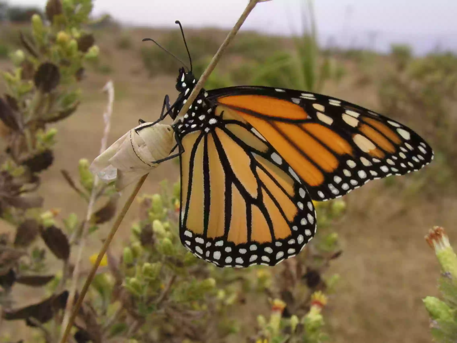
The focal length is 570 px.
[request] Who is nearer to the camera, the slender branch at (90,206) or the pale pupal case at (134,154)?
[reply] pale pupal case
[request] Sanity check: how long is the slender branch at (90,206) really, in cm? Round it. Number only.
[reply] 7
[request] Any idea how far the slender branch at (90,206) is from the pale pupal case at (134,154), in cm? Round it. Number only.
[reply] 6
